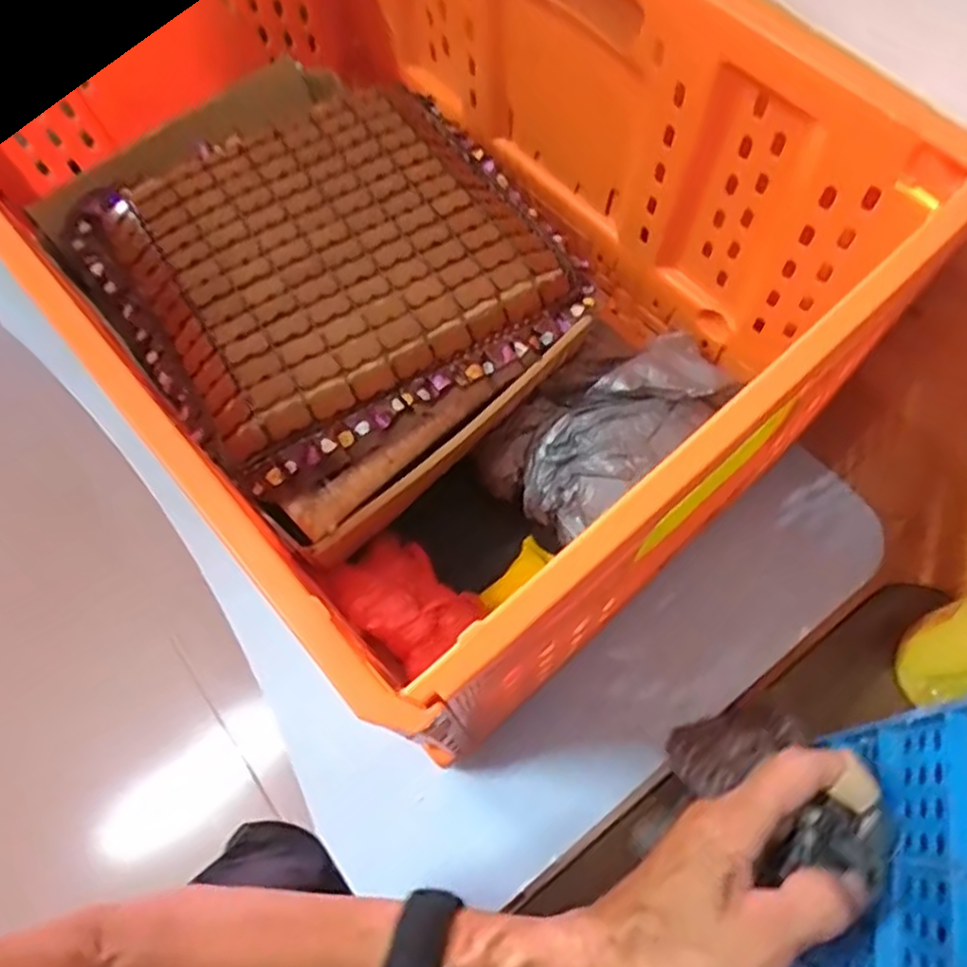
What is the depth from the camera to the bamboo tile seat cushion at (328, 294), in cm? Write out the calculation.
Opposite edges: (162, 394), (496, 174)
Real size across the view: about 29.2 cm
Size in pixels = sqrt((496 - 162)^2 + (394 - 174)^2) = 400 px
Focal length: about 730 px
Distance from the camera = focal length * real size / size in pixels = 730 * 29.2 / 400 = 53.3 cm
